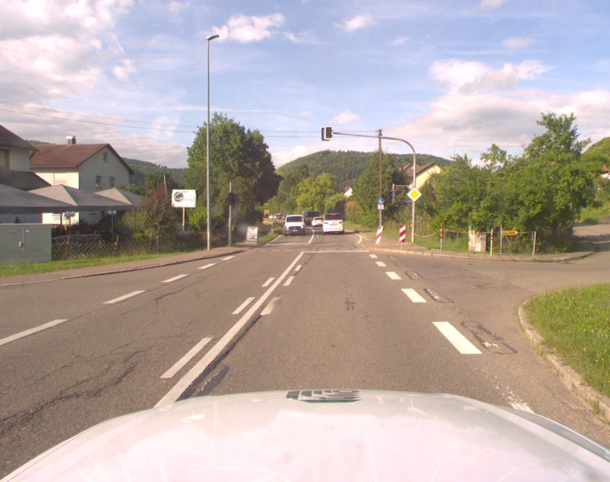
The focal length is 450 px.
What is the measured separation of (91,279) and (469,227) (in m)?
17.1

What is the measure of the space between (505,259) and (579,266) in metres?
2.81

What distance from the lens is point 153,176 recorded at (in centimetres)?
4350

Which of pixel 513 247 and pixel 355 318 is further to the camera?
pixel 513 247

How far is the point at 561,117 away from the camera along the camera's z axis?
19887 millimetres

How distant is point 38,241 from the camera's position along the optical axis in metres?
17.6

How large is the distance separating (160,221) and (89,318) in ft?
50.4

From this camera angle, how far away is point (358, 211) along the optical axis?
200 ft

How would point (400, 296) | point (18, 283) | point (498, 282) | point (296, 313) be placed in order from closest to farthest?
point (296, 313)
point (400, 296)
point (498, 282)
point (18, 283)

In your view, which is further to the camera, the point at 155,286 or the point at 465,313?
the point at 155,286

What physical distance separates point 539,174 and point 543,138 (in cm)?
224

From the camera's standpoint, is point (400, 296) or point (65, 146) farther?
point (65, 146)

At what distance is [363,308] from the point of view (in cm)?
746

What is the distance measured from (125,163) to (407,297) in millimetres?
47847

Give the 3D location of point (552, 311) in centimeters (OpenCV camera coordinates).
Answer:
(362, 101, 643)

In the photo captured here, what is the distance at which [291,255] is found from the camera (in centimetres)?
1906

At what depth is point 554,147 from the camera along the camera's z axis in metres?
20.4

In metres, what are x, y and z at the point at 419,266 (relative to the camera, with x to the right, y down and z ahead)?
(3.59, 0.78, 13.78)

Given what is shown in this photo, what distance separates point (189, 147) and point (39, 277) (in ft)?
191

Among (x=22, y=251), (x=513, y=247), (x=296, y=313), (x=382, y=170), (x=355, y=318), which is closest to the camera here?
(x=355, y=318)

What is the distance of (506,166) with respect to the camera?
2118cm

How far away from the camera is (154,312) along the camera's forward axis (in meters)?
7.87

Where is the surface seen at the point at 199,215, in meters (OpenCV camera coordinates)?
(-7.82, -1.95, 33.53)
